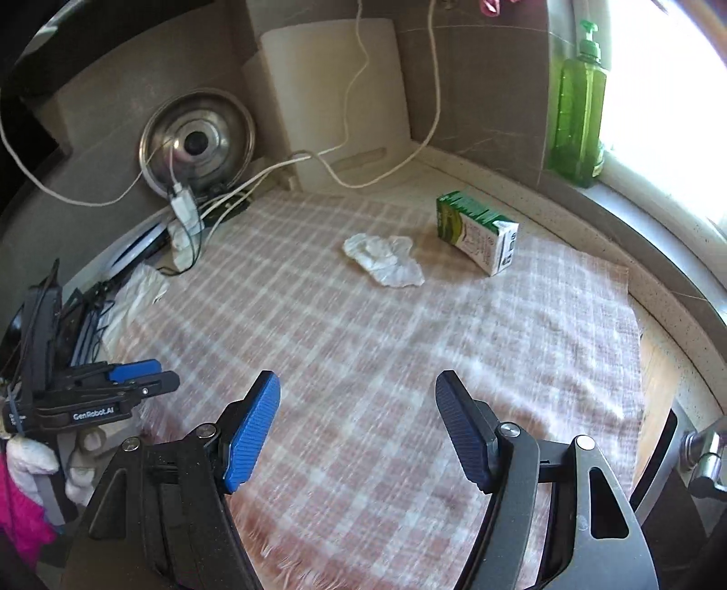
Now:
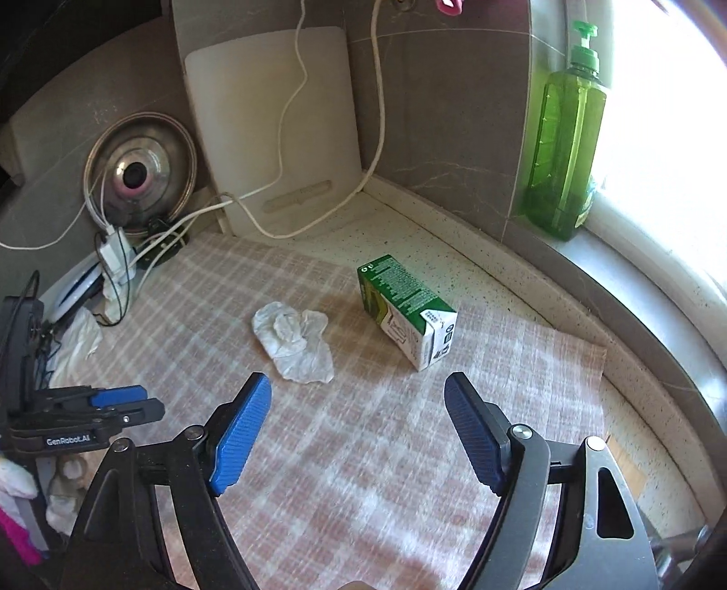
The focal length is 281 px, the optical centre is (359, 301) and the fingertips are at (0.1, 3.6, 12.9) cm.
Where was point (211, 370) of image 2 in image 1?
[308, 287]
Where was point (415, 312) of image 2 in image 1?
[488, 222]
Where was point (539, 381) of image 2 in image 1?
[581, 284]
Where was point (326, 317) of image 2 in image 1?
[411, 239]
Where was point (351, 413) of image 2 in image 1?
[445, 305]
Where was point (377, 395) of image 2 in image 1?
[463, 292]
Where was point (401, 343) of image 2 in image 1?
[475, 255]
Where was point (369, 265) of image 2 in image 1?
[445, 196]
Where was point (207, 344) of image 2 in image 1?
[299, 269]
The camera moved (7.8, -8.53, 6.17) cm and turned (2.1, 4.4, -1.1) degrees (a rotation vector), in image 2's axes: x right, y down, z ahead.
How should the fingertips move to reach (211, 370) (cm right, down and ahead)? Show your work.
Match in image 1: (308, 287)
Lens distortion: too large to triangulate
Estimated depth ≈ 28.2 cm
Right of the camera ≈ -16.8 cm
Down from the camera ≈ 7.8 cm
Offset = (right, down, depth) - fingertips = (-16.8, 7.8, 28.2) - (0.1, 3.6, 12.9) = (-16.9, 4.2, 15.3) cm
Between the fingers? no
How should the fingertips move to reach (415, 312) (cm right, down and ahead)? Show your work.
Match in image 1: (488, 222)
Lens distortion: too large to triangulate
Estimated depth ≈ 23.5 cm
Right of the camera = (x - centre x) · depth / focal length = (415 - 359) · 23.5 / 281 = 4.7 cm
Down from the camera = (y - centre y) · depth / focal length = (312 - 301) · 23.5 / 281 = 0.9 cm
Offset = (right, down, depth) - fingertips = (4.7, 0.9, 23.5) - (0.1, 3.6, 12.9) = (4.6, -2.7, 10.6) cm
Between the fingers? no
